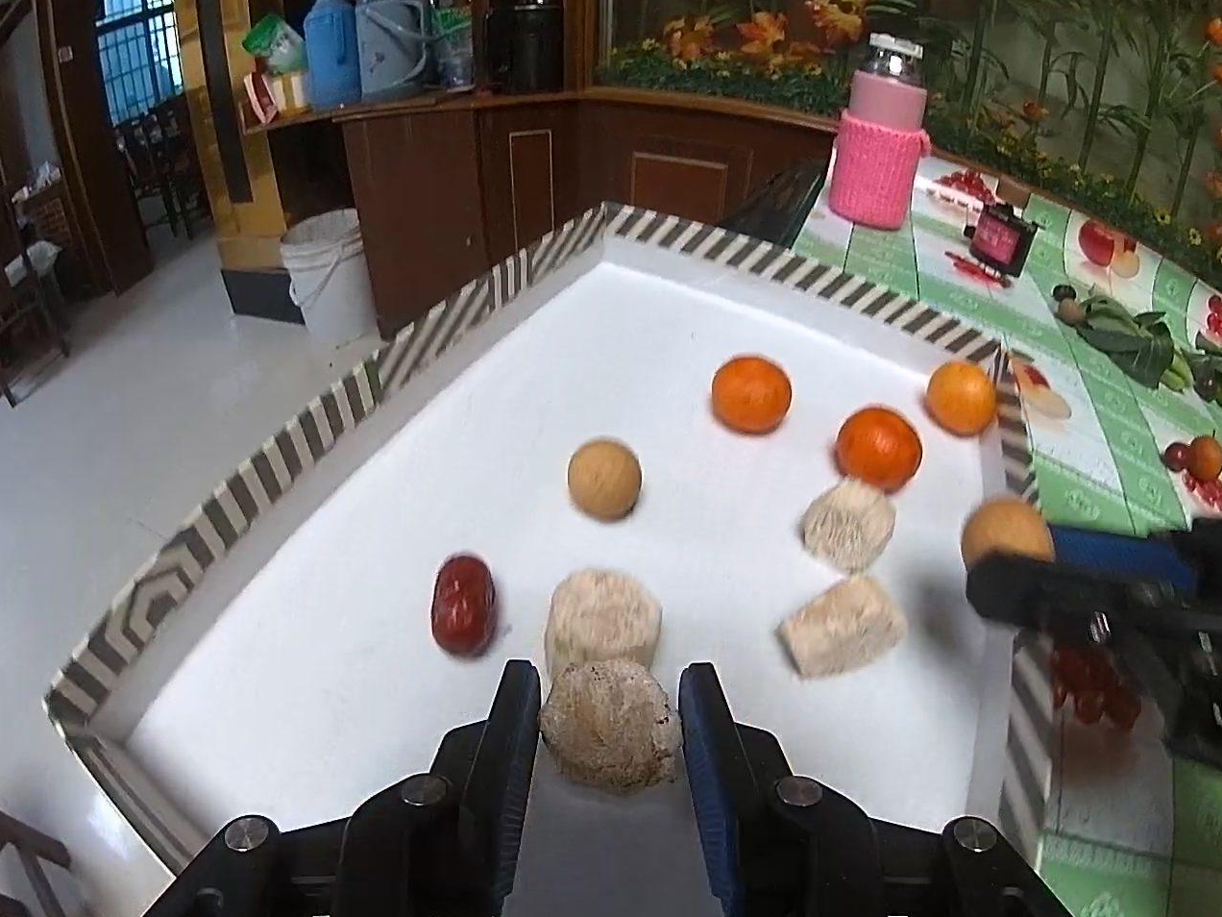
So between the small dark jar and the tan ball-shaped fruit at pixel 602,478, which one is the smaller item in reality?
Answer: tan ball-shaped fruit
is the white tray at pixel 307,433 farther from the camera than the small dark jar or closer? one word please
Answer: closer
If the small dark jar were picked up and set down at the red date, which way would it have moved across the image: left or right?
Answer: left
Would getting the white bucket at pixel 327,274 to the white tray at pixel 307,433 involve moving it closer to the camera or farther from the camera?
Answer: closer
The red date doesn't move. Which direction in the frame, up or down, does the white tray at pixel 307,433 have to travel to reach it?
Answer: down
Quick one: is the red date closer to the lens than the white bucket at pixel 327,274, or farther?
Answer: closer
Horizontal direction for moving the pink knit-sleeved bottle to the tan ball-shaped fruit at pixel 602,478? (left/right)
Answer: left
